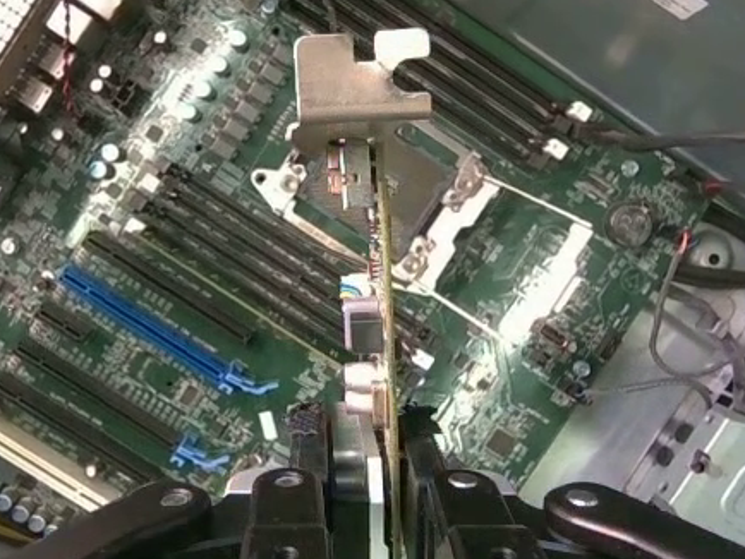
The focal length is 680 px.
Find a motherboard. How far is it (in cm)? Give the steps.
Position in the image: (139, 321)
Edge pixels: (22, 129), (551, 439)
Apparent size = sqrt((551 - 22)^2 + (439 - 129)^2) = 613 px
Real size: about 29.5 cm
Depth = focal length * real size / apparent size = 680 * 29.5 / 613 = 32.7 cm
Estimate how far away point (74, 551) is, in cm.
8.8
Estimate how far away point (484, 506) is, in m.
0.104
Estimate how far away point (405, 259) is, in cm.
32.2
